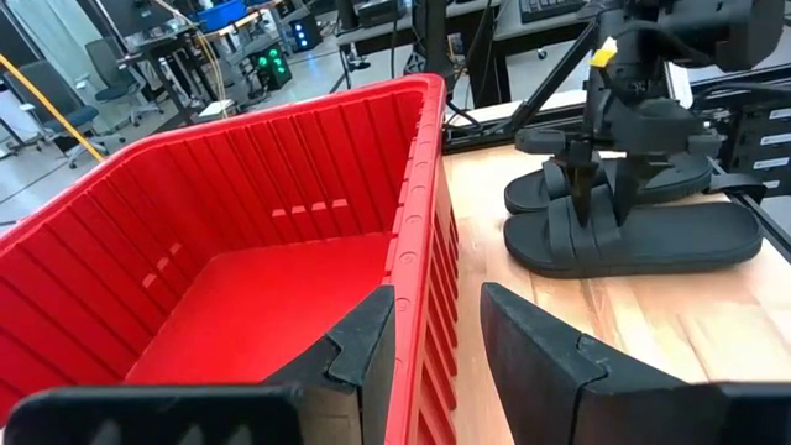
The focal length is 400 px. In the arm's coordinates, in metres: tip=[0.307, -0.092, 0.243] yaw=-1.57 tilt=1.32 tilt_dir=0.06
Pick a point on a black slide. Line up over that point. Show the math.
Black slide: pixel (674, 239)
Going straight down, the gripper lands: below the picture
Offset right in the picture ≈ 0.224 m
Offset up in the picture ≈ 0.241 m
Picture right, in the arm's axes = (cos(yaw), sin(yaw)) = (cos(-1.57), sin(-1.57)) = (0.001, -1.000)
Picture up, in the arm's axes = (-sin(yaw), cos(yaw)) = (1.000, 0.001)
Move = offset right * picture right + offset up * picture up = 0.224 * (0.001, -1.000) + 0.241 * (1.000, 0.001) = (0.241, -0.224) m
Goal = tip + move = (0.307, -0.092) + (0.241, -0.224) = (0.548, -0.316) m
Length of the move = sqrt(0.241^2 + (-0.224)^2) = 0.329 m
Already lined up (within 0.02 m)? 0.329 >= 0.02, so no
